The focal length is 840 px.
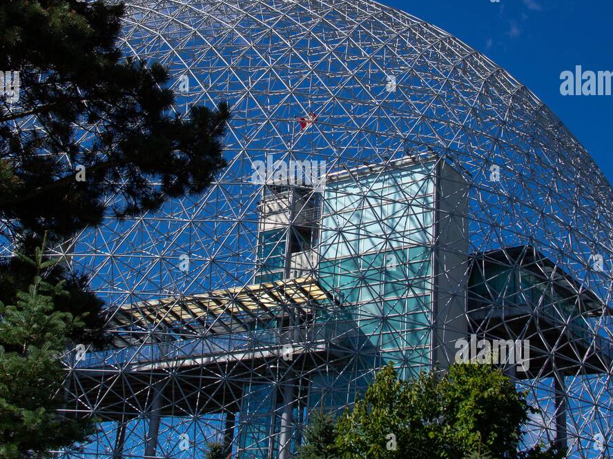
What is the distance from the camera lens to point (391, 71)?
3070 cm

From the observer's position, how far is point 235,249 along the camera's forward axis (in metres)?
27.1

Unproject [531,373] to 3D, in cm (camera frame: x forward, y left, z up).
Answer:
(3024, -795, -509)

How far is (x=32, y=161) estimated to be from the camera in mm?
14012

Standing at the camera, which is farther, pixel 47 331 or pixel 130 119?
pixel 130 119

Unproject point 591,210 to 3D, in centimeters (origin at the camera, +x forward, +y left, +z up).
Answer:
(3327, -1113, 75)

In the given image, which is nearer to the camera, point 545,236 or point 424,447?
point 424,447

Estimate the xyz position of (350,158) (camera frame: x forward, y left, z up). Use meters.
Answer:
(27.50, -1.43, 2.31)

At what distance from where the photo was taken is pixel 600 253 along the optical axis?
31967 mm

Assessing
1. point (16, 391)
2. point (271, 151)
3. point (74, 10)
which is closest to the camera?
point (16, 391)

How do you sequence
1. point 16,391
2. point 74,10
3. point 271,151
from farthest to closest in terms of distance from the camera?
point 271,151, point 74,10, point 16,391

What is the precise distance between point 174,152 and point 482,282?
50.6 feet

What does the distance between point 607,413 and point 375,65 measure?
566 inches

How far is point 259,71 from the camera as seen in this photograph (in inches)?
1156

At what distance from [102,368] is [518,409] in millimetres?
13249

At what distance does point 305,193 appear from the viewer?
92.0 ft

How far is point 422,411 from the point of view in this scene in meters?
18.5

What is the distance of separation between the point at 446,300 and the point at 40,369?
55.0 feet

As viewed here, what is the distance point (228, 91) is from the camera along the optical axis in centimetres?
2860

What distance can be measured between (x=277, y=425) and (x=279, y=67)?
12154mm

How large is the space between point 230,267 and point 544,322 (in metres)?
10.7

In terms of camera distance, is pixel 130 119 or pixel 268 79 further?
pixel 268 79

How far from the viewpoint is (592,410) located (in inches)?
1094
